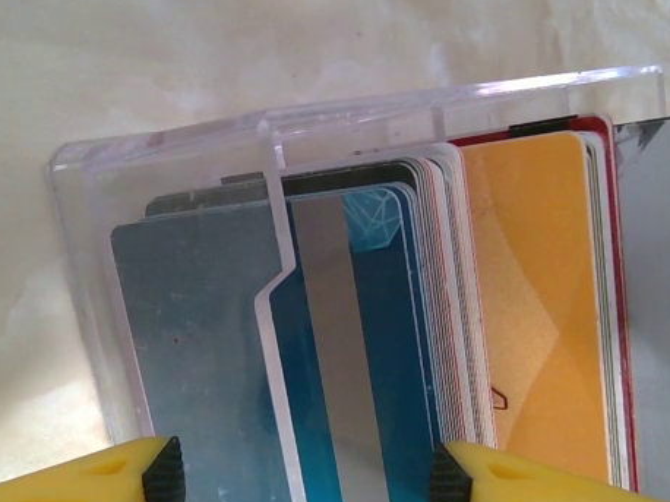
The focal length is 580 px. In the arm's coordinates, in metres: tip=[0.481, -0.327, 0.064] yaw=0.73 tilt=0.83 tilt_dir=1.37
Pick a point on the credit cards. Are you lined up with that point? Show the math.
Credit cards: at (533, 297)
Spot straight below the gripper: (291, 461)
Gap right in the picture ≈ 0.038 m
Gap up in the picture ≈ 0.028 m
Picture right, in the arm's axes = (cos(yaw), sin(yaw)) = (cos(0.73), sin(0.73)) = (0.745, 0.667)
Picture up, in the arm's axes = (-sin(yaw), cos(yaw)) = (-0.667, 0.745)
Move = gap right * picture right + gap up * picture up = 0.038 * (0.745, 0.667) + 0.028 * (-0.667, 0.745) = (0.010, 0.046) m
New position = tip + move = (0.481, -0.327) + (0.010, 0.046) = (0.491, -0.281) m
Length of the move = sqrt(0.010^2 + 0.046^2) = 0.047 m
Lined up (within 0.02 m)? 0.047 >= 0.02, so no
